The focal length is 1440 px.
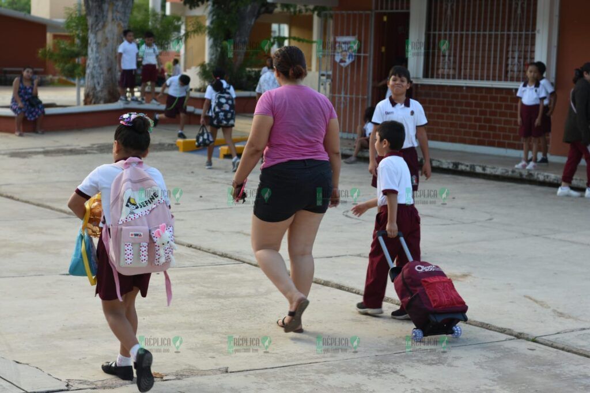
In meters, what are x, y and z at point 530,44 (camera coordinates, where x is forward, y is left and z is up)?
(23.02, -3.77, 2.43)

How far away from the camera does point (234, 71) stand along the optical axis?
135ft

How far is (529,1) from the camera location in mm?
22978

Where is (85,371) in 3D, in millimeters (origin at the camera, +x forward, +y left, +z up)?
(7670, 1114, -931)

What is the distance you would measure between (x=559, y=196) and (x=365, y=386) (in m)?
11.8

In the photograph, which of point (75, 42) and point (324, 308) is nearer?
point (324, 308)

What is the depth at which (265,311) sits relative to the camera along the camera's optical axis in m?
9.85

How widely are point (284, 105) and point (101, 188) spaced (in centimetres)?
192

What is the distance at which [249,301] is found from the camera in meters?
10.3

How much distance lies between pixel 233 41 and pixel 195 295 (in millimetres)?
30353

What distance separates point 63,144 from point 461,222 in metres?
12.9

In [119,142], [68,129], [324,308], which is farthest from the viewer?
[68,129]

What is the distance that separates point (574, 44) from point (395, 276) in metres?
13.5

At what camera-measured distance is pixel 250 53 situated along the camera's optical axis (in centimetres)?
4261

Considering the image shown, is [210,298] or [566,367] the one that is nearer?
[566,367]

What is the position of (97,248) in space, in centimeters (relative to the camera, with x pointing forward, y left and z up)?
(752, 103, -27)

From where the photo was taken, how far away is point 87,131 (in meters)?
30.1

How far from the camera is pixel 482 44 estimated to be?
78.9ft

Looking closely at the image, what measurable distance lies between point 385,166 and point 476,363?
6.16 feet

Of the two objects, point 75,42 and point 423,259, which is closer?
point 423,259

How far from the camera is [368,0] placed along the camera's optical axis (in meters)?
26.4

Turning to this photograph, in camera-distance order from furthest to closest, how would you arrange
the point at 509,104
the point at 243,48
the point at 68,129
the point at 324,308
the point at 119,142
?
1. the point at 243,48
2. the point at 68,129
3. the point at 509,104
4. the point at 324,308
5. the point at 119,142

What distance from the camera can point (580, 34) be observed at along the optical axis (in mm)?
21918
